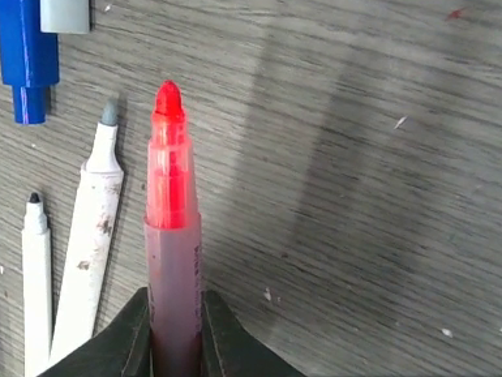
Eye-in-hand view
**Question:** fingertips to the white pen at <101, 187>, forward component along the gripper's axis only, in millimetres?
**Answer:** 22

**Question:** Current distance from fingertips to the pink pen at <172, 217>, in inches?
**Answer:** 2.2

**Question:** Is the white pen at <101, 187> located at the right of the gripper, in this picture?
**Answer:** No

